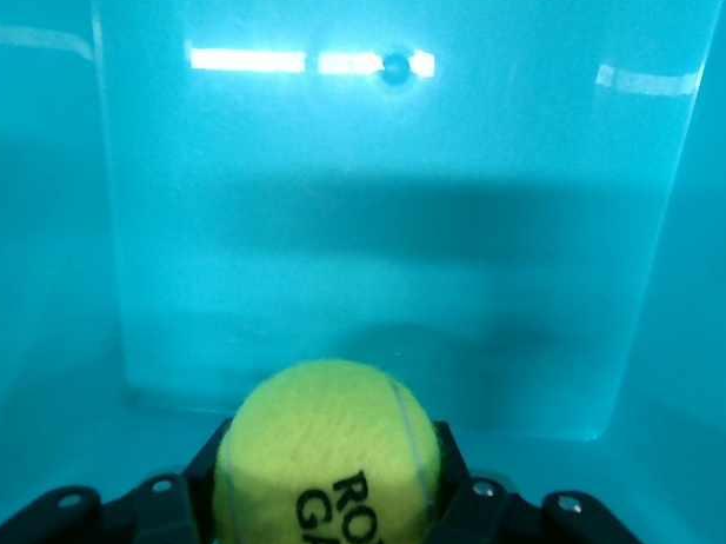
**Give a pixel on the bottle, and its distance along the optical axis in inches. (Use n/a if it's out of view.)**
n/a

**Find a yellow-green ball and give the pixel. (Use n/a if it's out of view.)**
(328,445)

